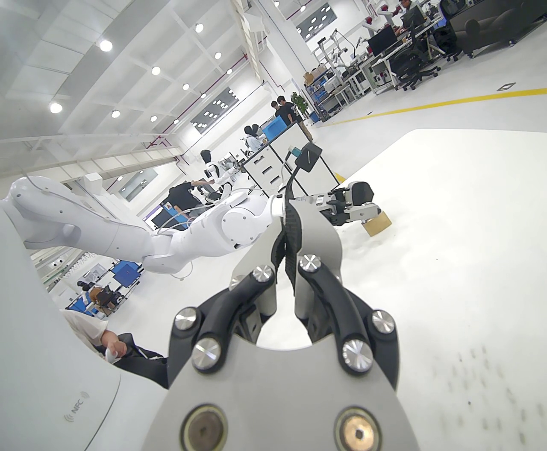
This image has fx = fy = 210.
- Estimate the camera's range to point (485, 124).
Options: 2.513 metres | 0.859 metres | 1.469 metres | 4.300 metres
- 1.469 metres
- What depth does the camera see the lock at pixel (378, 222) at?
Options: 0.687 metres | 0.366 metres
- 0.366 metres
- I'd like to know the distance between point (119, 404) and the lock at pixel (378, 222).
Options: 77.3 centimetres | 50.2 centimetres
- 50.2 centimetres
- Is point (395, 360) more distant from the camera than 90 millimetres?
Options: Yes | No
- No
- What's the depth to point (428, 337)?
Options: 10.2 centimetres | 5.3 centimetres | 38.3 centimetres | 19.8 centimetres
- 19.8 centimetres
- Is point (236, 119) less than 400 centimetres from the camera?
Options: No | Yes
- No
